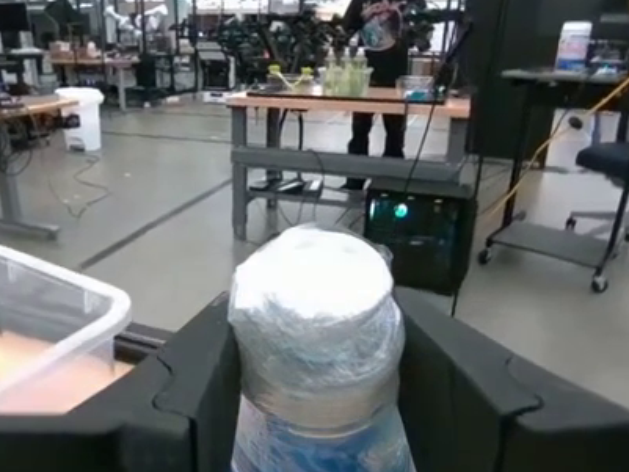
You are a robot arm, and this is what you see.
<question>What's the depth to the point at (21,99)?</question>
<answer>around 264 centimeters</answer>
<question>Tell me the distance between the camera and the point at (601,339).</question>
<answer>around 230 centimeters</answer>
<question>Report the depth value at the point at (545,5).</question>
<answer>around 238 centimeters</answer>
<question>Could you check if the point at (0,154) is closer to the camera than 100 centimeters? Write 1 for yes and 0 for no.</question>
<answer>0</answer>
